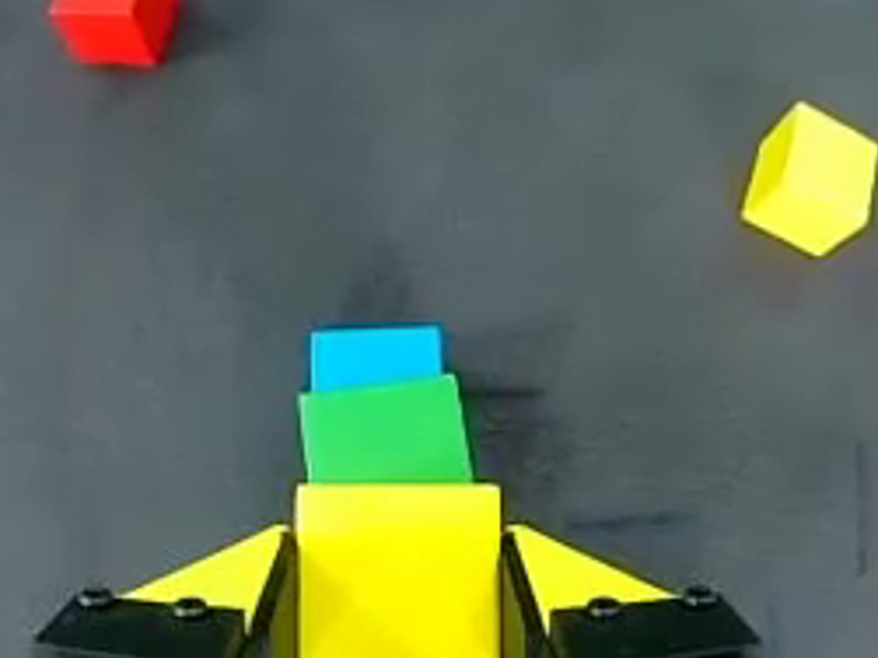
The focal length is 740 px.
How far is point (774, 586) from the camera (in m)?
0.179
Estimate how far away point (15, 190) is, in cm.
21.2
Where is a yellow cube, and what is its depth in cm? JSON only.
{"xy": [809, 197], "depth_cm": 19.2}
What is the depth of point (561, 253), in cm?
21.0
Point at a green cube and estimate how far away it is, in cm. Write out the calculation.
Pixel: (397, 432)
Opposite edges: (302, 428), (463, 428)
Apparent size = 463 - 302 = 161 px
Actual size: about 3.0 cm
Depth = focal length * actual size / apparent size = 740 * 3.0 / 161 = 13.8 cm
